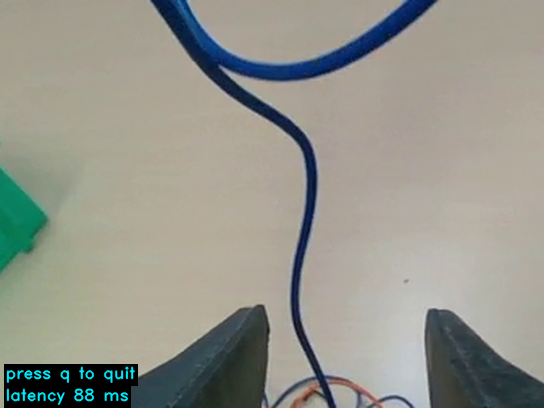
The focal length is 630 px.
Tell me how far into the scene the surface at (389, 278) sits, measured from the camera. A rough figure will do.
352 mm
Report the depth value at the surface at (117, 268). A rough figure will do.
418 mm
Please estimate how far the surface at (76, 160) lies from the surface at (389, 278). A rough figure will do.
265 mm
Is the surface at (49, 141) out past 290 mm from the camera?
yes
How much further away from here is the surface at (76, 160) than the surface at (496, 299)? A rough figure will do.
174 mm
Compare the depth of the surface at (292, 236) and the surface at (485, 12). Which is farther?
the surface at (485, 12)
